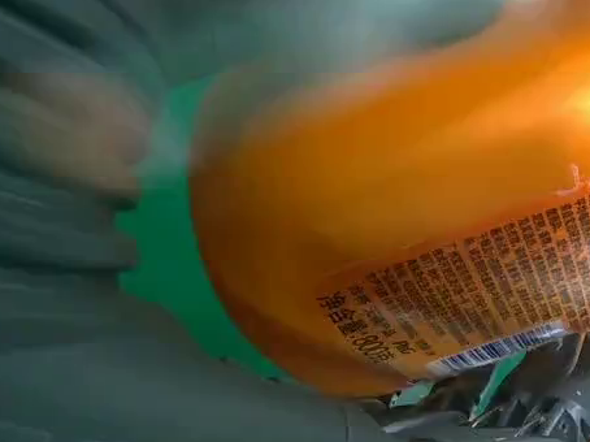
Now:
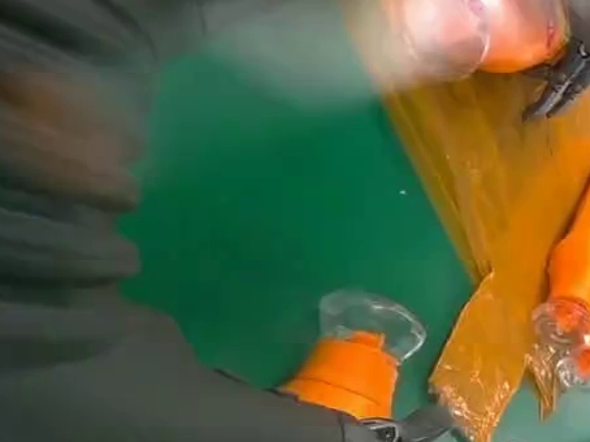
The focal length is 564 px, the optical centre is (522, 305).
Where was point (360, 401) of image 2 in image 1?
out of view
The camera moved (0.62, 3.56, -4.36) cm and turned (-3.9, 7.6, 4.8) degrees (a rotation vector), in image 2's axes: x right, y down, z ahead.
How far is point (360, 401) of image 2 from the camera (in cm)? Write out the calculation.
Same point in image 1: out of view, so can't triangulate
Estimated depth ≈ 29.1 cm
